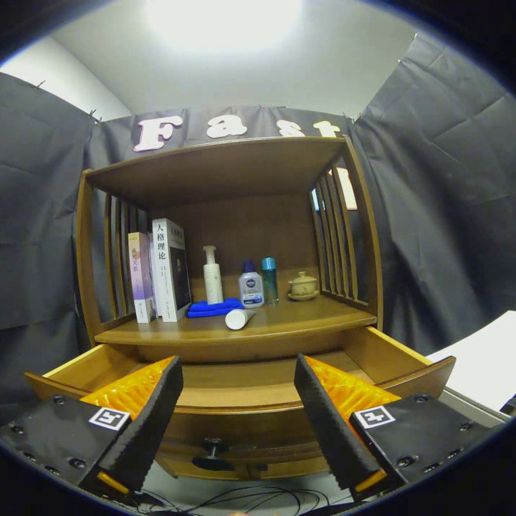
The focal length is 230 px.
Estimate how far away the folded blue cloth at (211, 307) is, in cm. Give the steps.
True size ≈ 12.7 cm
Edge pixels: (189, 310), (241, 305)
Size in the image = √((241 − 189)² + (310 − 305)²) = 52 px
Distance = focal length × true size / size in the image = 230 × 12.7 / 52 = 56.2 cm
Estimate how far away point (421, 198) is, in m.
0.83
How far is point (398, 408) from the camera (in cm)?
6.0
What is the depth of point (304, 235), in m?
0.69
